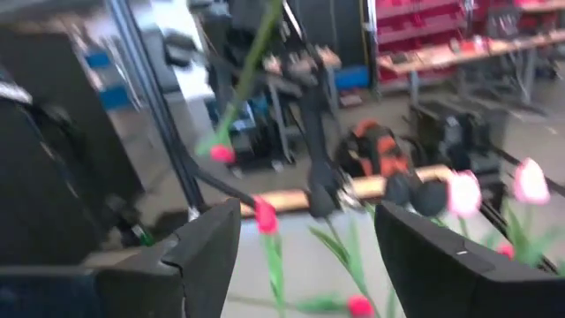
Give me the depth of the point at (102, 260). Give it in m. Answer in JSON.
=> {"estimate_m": 2.24}
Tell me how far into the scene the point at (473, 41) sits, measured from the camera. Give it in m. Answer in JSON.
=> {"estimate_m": 2.73}
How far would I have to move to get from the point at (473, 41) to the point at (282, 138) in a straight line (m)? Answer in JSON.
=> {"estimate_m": 2.09}
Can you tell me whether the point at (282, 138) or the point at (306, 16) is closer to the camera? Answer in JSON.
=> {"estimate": "point at (282, 138)"}
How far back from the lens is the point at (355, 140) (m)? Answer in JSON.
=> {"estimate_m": 1.99}
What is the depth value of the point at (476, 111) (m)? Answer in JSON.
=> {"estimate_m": 2.03}
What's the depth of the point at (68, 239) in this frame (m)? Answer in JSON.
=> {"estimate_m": 2.17}
